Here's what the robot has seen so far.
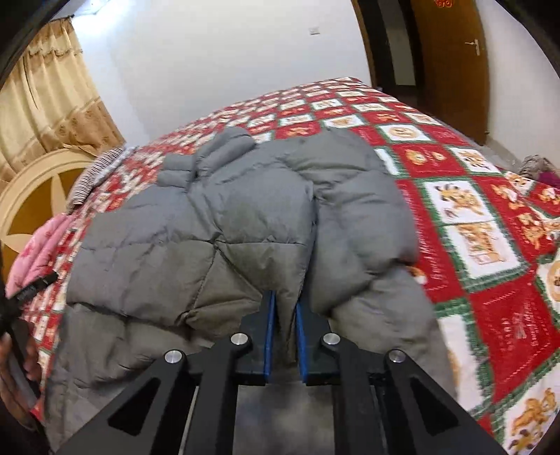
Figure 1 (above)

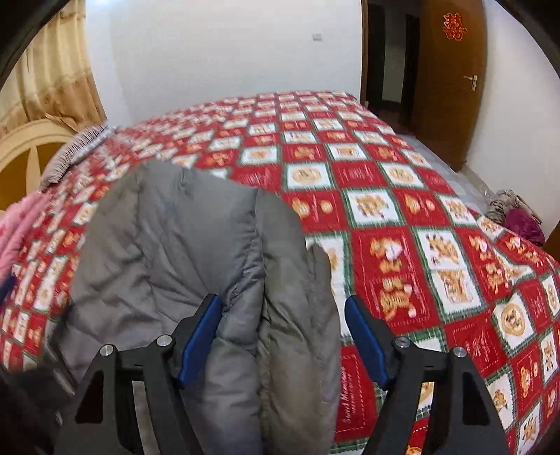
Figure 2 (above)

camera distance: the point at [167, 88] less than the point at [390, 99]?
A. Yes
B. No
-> A
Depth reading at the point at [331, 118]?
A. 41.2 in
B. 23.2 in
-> B
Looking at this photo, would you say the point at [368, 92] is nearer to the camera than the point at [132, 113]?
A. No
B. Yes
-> A
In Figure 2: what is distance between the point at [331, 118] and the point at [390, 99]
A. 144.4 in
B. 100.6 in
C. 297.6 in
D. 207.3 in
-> A
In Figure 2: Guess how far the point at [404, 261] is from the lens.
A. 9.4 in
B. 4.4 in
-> A
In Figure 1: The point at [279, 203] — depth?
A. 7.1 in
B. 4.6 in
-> A
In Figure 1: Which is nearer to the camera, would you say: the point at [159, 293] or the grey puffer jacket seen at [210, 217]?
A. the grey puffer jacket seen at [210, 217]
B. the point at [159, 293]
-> B
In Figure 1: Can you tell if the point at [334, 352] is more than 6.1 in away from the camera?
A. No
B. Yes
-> A
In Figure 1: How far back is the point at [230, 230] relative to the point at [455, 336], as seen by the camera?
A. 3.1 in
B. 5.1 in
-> A
